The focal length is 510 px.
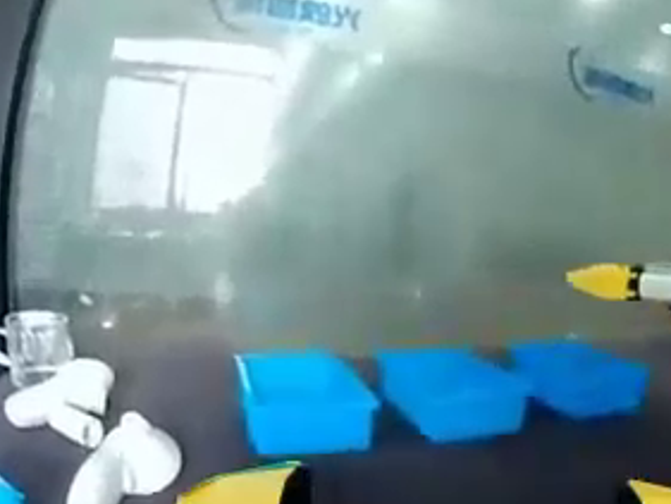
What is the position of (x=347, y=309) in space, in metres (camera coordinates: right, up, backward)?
(0.018, -0.088, -0.786)

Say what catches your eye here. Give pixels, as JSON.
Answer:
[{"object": "frosted glass wall", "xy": [411, 137]}, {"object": "glass cup", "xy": [22, 340]}]

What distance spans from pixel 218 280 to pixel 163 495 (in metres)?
0.421

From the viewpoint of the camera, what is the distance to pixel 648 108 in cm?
88.1

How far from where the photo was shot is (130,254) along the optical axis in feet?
2.320

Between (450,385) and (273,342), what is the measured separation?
29.1 cm

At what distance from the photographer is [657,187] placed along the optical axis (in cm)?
90.5

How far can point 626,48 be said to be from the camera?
2.807 ft

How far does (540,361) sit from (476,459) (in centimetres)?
26.9

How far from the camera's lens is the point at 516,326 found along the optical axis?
0.856m

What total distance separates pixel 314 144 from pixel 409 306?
0.297m

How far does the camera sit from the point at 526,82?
0.812 meters

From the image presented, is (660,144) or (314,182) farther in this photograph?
(660,144)

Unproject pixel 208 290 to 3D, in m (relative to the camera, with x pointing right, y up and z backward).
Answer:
(-0.191, -0.055, -0.738)

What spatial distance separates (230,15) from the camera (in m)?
0.698

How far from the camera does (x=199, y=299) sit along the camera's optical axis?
0.736m

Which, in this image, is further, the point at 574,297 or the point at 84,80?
the point at 574,297

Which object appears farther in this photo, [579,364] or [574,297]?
[574,297]
